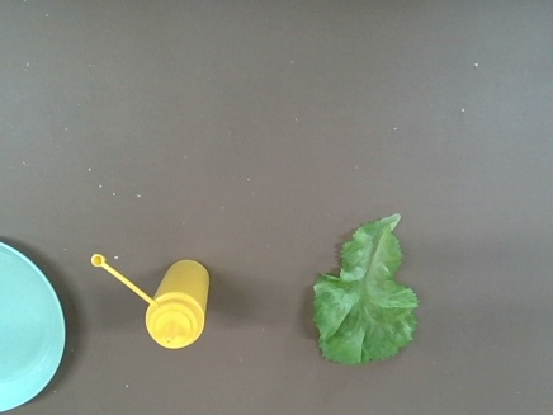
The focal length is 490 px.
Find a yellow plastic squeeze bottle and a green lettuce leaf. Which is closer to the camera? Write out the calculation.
Yellow plastic squeeze bottle: at (176, 312), depth: about 38.1 cm
Green lettuce leaf: at (365, 320), depth: about 53.3 cm
Depths: 38.1 < 53.3
Answer: yellow plastic squeeze bottle
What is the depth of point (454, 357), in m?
0.553
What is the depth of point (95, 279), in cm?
53.1
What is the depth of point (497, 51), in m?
0.493
